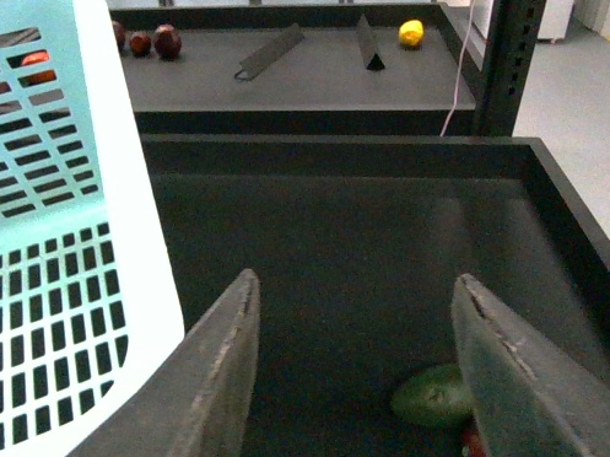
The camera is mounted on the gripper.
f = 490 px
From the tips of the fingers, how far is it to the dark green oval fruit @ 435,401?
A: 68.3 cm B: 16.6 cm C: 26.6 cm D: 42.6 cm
D
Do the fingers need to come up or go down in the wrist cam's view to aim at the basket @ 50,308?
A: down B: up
A
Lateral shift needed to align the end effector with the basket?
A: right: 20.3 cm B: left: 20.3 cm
B
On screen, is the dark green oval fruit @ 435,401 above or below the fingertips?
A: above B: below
B
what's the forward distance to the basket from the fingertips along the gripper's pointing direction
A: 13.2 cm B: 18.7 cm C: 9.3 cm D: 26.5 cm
B
